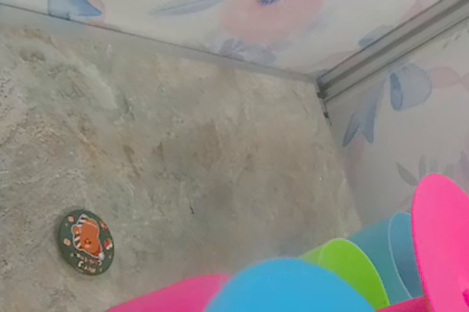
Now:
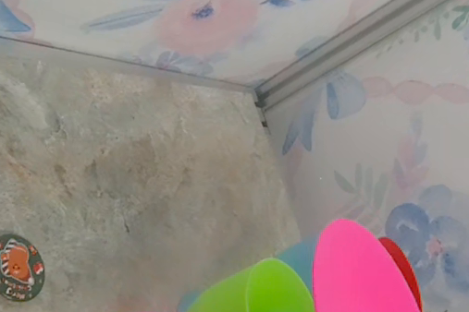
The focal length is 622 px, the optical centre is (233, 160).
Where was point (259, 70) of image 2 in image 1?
[321, 60]
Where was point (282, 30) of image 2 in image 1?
[347, 17]
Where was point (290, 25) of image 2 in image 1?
[356, 12]
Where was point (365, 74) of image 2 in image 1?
[431, 64]
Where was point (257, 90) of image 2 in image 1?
[319, 81]
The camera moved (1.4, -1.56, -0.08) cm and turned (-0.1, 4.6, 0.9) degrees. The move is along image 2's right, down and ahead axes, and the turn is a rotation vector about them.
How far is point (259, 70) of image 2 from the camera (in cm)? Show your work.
In image 1: (321, 60)
Lens distortion: small, but non-square pixels can throw off triangulation
Estimated depth: about 86.3 cm
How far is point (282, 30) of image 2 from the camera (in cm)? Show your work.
In image 1: (347, 17)
Lens distortion: small, but non-square pixels can throw off triangulation
Estimated depth: about 77.0 cm
